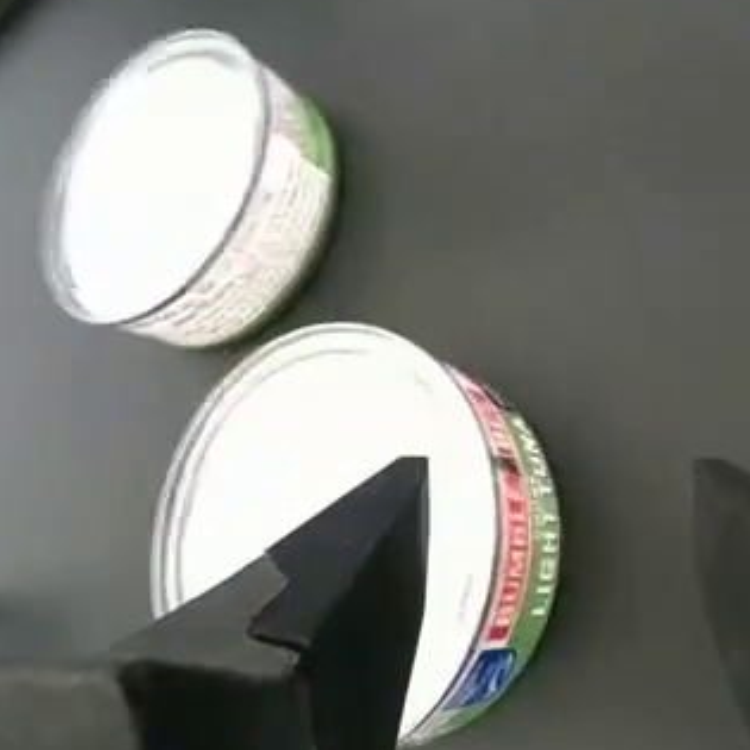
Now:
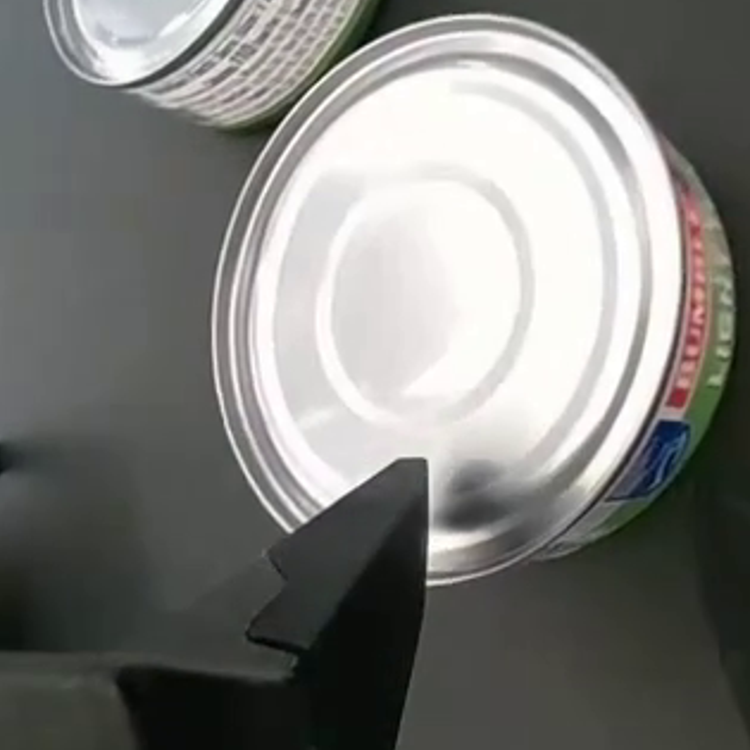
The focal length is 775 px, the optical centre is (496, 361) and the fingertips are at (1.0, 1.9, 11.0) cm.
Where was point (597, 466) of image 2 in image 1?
[437, 676]
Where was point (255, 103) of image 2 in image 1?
[212, 335]
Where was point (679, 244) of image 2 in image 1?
[495, 502]
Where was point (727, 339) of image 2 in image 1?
[548, 579]
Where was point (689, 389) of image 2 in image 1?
[510, 624]
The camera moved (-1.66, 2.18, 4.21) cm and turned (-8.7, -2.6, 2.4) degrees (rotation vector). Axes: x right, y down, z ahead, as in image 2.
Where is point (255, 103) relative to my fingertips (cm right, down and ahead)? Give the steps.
Same point in image 1: (212, 335)
Lens distortion: small
With the camera's turn undone = (212, 335) rotated by (8.7, 2.6, -2.4) degrees = (244, 228)
Shift in y = 228 − 103 = 125 px
Pixels from centre = 228 − 361 = -133 px
Depth = (focal length × move down − pixels from centre × move ahead) / shift = (775 × 2.18 − (-133) × 4.21) / 125 = (1689.5 − (-559.93)) / 125 = 2249.43 / 125 = 18.0 cm
Right of the camera = (x − centre x) × depth / focal length = (255 − 496) × 18.0 / 775 = -5.6 cm
Down from the camera = (y − centre y) × depth / focal length = (103 − 361) × 18.0 / 775 = -6.0 cm
Offset = (right, down, depth) − fingertips = (-5.6, -6.0, 18.0) − (1.0, 1.9, 11.0) = (-6.6, -7.9, 7.0) cm
Between the fingers? no
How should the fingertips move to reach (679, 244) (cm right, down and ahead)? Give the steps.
Same point in image 1: (495, 502)
Lens distortion: small
With the camera's turn undone = (495, 502) rotated by (8.7, 2.6, -2.4) degrees = (533, 382)
Shift in x = 533 − 679 = -146 px
Pixels from centre = 533 − 496 = 37 px
Depth = (focal length × move right − pixels from centre × move ahead) / shift = (775 × (-1.66) − 37 × 4.21) / (-146) = (-1286.5 − 155.77) / (-146) = -1442.27 / (-146) = 9.9 cm
Right of the camera = (x − centre x) × depth / focal length = (679 − 496) × 9.9 / 775 = 2.3 cm
Down from the camera = (y − centre y) × depth / focal length = (244 − 361) × 9.9 / 775 = -1.5 cm
Offset = (right, down, depth) − fingertips = (2.3, -1.5, 9.9) − (1.0, 1.9, 11.0) = (1.3, -3.4, -1.1) cm
Between the fingers? no
